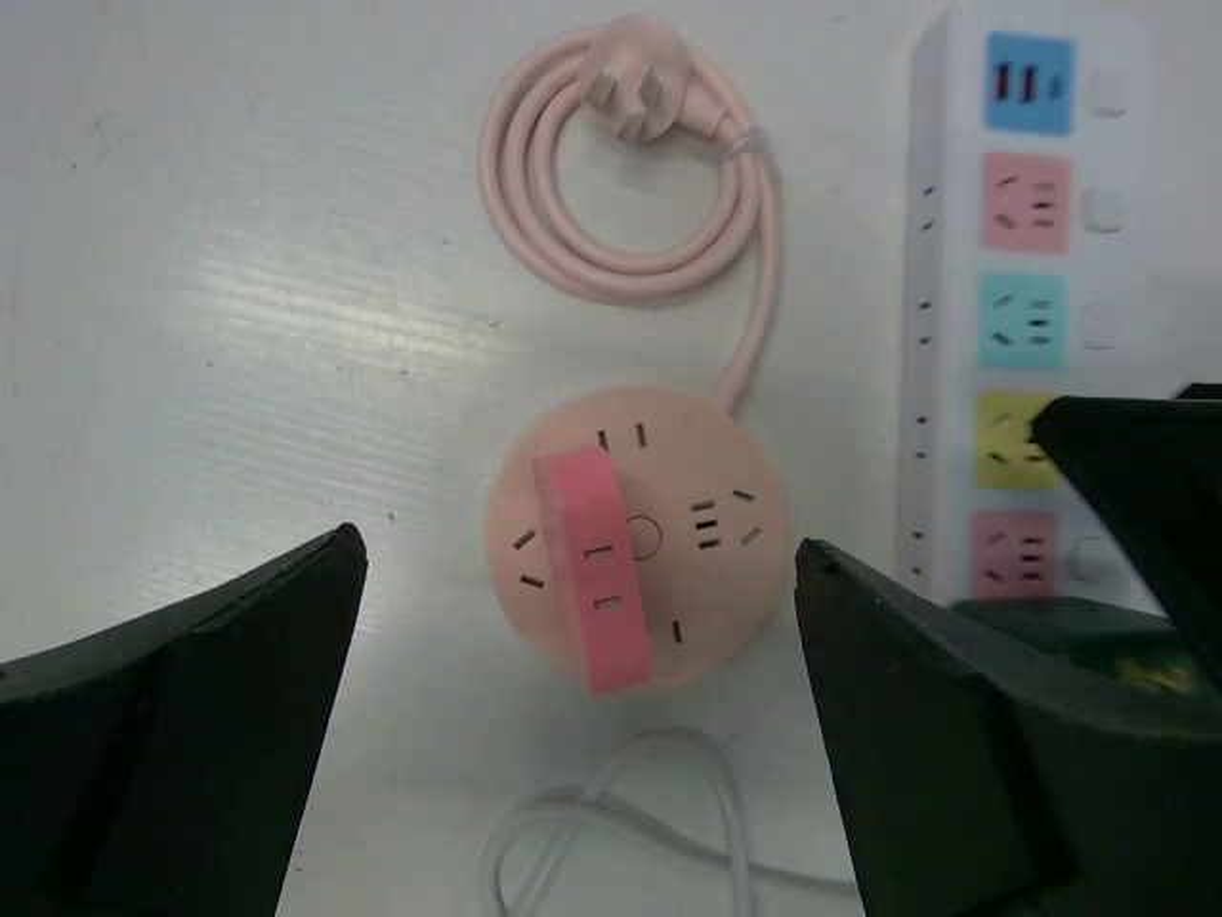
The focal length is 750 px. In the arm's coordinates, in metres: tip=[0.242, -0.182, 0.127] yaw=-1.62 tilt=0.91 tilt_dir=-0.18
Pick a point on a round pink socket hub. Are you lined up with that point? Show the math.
Round pink socket hub: pixel (652, 476)
Where the gripper would land, going straight down: (561, 537)
Offset right in the image ≈ 0.036 m
Offset up in the image ≈ 0.016 m
Image right, in the arm's axes = (cos(yaw), sin(yaw)) = (cos(-1.62), sin(-1.62)) = (-0.049, -0.999)
Image up, in the arm's axes = (-sin(yaw), cos(yaw)) = (0.999, -0.049)
Move = offset right · image right + offset up · image up = 0.036 · (-0.049, -0.999) + 0.016 · (0.999, -0.049) = (0.014, -0.037) m
Target = tip + move = (0.242, -0.182) + (0.014, -0.037) = (0.256, -0.219) m
Distance to move = √(0.014² + (-0.037)²) = 0.040 m
Lined up (within 0.02 m)? 0.040 ≥ 0.02, so no
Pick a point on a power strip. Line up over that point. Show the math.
Power strip: pixel (1033, 100)
Where the gripper would land, going straight down: (561, 537)
Offset right in the image ≈ 0.170 m
Offset up in the image ≈ 0.151 m
Image right, in the arm's axes = (cos(yaw), sin(yaw)) = (cos(-1.62), sin(-1.62)) = (-0.049, -0.999)
Image up, in the arm's axes = (-sin(yaw), cos(yaw)) = (0.999, -0.049)
Move = offset right · image right + offset up · image up = 0.170 · (-0.049, -0.999) + 0.151 · (0.999, -0.049) = (0.143, -0.177) m
Target = tip + move = (0.242, -0.182) + (0.143, -0.177) = (0.385, -0.359) m
Distance to move = √(0.143² + (-0.177)²) = 0.228 m
Lined up before the move (within 0.02 m)? 0.228 ≥ 0.02, so no
